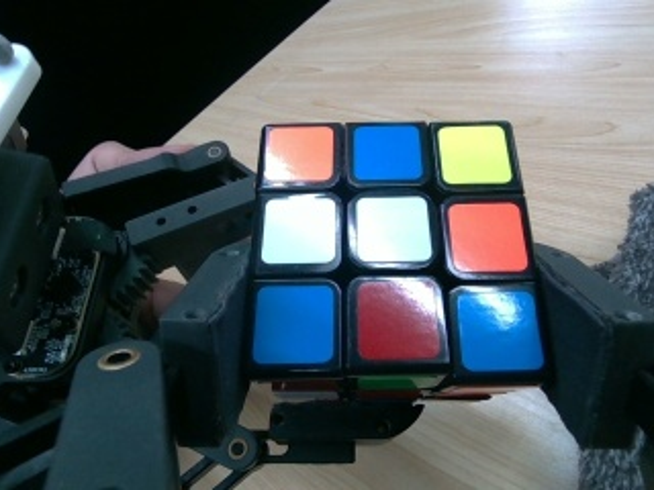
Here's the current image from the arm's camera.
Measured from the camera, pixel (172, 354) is 6.8 centimeters away.
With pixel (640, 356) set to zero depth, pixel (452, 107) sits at 25.9 centimeters.
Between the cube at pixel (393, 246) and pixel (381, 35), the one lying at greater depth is pixel (381, 35).
